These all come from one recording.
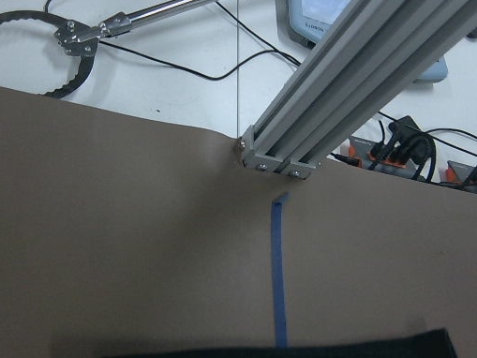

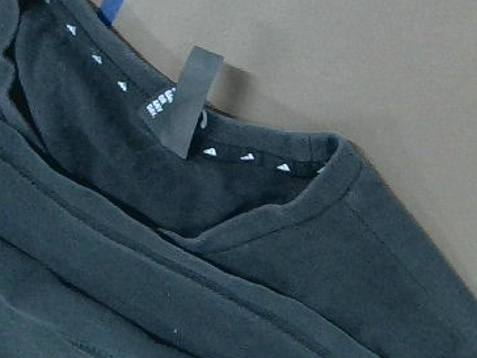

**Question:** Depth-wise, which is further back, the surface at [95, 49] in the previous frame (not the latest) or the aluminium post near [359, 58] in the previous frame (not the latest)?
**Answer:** surface at [95, 49] in the previous frame (not the latest)

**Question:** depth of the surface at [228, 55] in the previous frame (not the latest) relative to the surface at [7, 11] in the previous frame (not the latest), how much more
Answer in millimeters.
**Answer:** 124

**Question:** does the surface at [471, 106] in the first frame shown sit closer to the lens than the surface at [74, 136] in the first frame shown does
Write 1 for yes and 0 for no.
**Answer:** 0

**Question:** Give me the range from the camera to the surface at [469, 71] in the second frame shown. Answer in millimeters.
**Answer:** 269

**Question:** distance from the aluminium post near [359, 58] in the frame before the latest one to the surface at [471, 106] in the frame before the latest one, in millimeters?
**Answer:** 594

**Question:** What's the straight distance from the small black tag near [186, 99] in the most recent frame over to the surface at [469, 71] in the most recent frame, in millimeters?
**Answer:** 129

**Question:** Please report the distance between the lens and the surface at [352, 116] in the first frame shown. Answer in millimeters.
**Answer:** 320

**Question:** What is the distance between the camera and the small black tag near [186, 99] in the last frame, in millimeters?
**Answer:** 295

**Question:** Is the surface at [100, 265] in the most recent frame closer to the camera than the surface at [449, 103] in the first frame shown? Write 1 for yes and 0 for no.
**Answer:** 1

